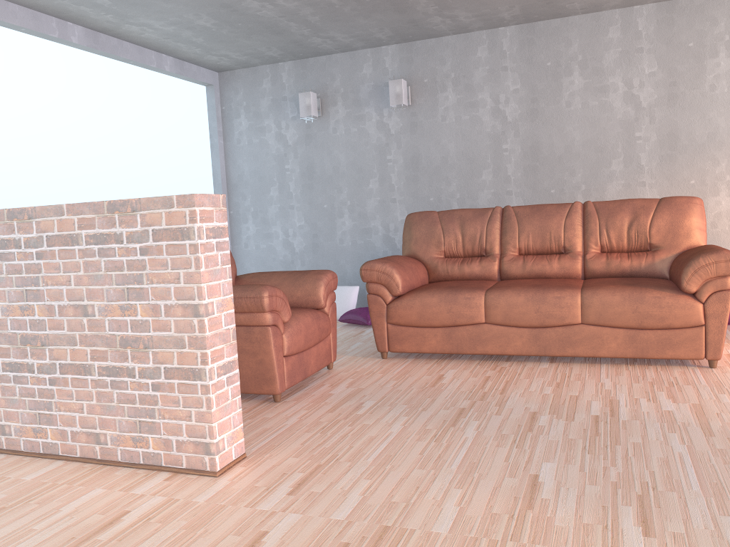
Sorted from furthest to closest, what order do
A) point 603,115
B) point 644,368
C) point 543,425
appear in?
point 603,115 → point 644,368 → point 543,425

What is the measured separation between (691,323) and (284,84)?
167 inches

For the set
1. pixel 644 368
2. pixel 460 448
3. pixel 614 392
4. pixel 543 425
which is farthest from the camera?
pixel 644 368

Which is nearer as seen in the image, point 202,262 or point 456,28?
point 202,262

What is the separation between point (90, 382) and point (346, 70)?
416 centimetres

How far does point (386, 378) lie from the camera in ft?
12.0

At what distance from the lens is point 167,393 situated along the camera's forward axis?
2410 mm

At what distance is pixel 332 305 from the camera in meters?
3.95

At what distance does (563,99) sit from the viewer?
5.22 metres

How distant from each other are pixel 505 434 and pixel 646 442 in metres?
0.54

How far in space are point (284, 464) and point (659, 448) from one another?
1437mm

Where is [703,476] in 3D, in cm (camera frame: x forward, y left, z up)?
(214, -114, -69)

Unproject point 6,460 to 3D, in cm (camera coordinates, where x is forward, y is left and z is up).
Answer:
(267, 151, -79)

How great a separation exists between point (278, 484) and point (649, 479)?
1.28 metres

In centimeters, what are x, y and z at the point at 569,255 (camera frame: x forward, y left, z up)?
(429, -139, 12)

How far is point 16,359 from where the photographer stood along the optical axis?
2678 millimetres

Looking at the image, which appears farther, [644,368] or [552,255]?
[552,255]

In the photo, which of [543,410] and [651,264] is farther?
[651,264]

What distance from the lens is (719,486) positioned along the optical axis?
2052 mm

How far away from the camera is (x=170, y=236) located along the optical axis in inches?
91.8

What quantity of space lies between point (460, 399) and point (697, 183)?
3061 mm

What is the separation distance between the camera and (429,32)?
5363 millimetres

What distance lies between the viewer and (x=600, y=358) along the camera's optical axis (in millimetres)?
3850
